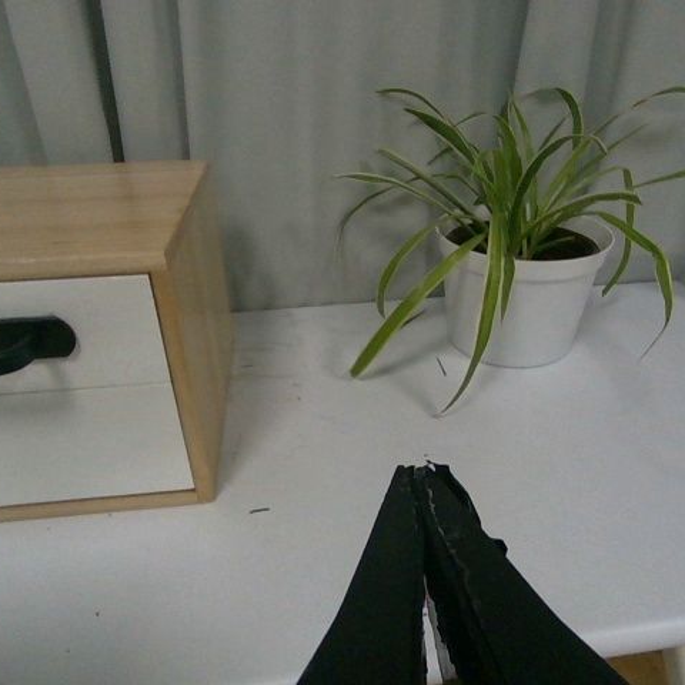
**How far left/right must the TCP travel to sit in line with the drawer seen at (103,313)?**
left by 158 millimetres

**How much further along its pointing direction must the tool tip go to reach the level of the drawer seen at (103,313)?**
239 millimetres

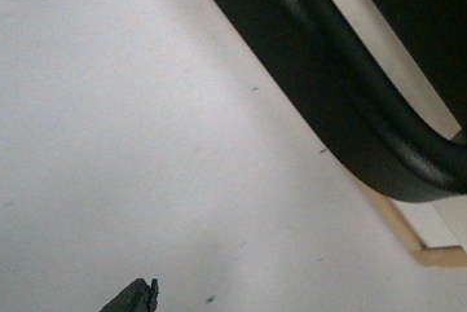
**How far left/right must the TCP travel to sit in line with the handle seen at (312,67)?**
left by 6 millimetres

